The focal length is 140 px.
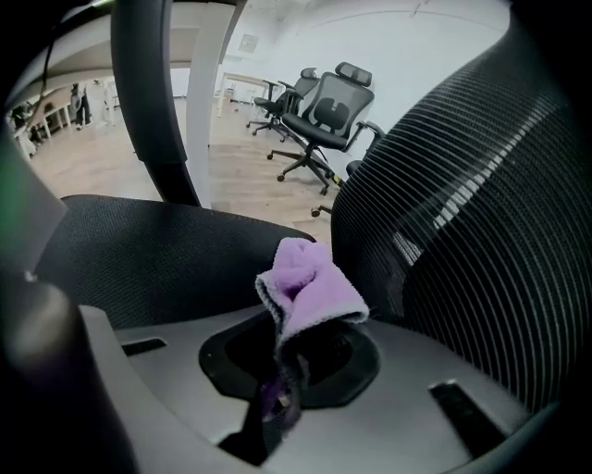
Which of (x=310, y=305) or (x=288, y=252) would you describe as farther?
(x=288, y=252)

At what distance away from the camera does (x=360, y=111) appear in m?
0.95

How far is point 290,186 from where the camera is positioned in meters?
1.08

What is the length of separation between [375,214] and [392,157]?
0.129ft

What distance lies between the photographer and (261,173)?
41.46 inches

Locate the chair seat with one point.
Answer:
(156, 255)

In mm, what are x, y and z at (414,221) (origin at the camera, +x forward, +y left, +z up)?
(61, -62, 7)

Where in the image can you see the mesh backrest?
[472, 214]

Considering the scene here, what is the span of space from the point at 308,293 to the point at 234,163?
124.1 centimetres

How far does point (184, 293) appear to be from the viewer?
8.5cm

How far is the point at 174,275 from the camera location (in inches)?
3.40

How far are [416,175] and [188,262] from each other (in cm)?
16.6

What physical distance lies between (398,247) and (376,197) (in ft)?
0.12

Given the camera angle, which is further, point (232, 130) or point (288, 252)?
point (232, 130)

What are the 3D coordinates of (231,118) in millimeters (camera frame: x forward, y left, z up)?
(1771, 1057, 1895)

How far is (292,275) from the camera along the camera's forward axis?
95mm

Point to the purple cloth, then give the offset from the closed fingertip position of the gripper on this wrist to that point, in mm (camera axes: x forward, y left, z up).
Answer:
(310, 283), offset (-13, -16, 19)

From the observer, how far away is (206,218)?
0.396ft

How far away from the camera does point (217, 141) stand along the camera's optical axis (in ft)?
3.87

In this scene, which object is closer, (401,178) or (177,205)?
(401,178)
